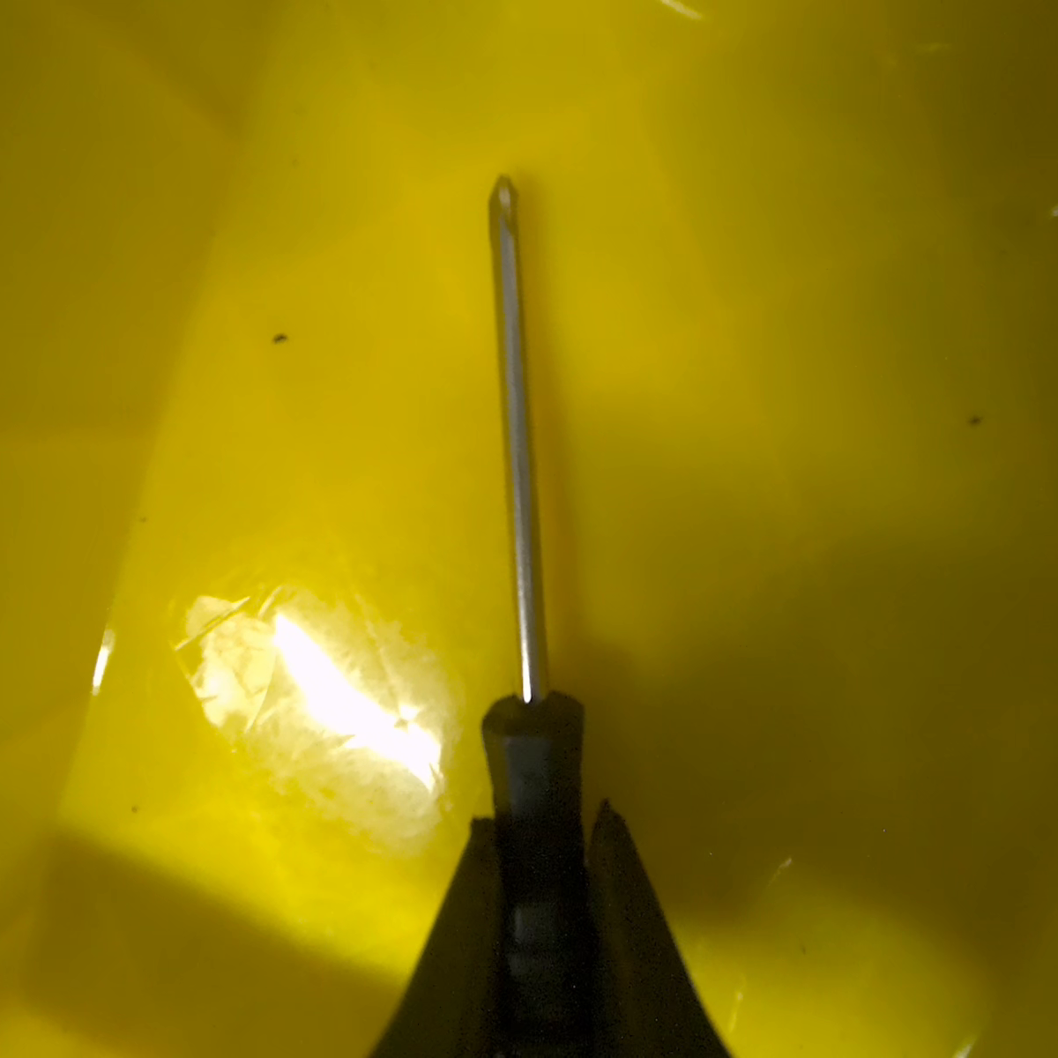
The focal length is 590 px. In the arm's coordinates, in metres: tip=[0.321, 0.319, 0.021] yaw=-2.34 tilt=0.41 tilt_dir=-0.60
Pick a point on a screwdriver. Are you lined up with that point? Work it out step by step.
Screwdriver: at (535, 752)
Spot straight below the gripper: (565, 862)
Error right in the image ≈ -0.003 m
Error up in the image ≈ 0.022 m
Image right, in the arm's axes = (cos(yaw), sin(yaw)) = (cos(-2.34), sin(-2.34)) = (-0.696, -0.718)
Image up, in the arm's axes = (-sin(yaw), cos(yaw)) = (0.718, -0.696)
Move = error right * image right + error up * image up = -0.003 * (-0.696, -0.718) + 0.022 * (0.718, -0.696) = (0.018, -0.013) m
Target = tip + move = (0.321, 0.319) + (0.018, -0.013) = (0.339, 0.306) m
Length of the move = sqrt(0.018^2 + (-0.013)^2) = 0.022 m
Lined up (within 0.02 m)? 0.022 >= 0.02, so no
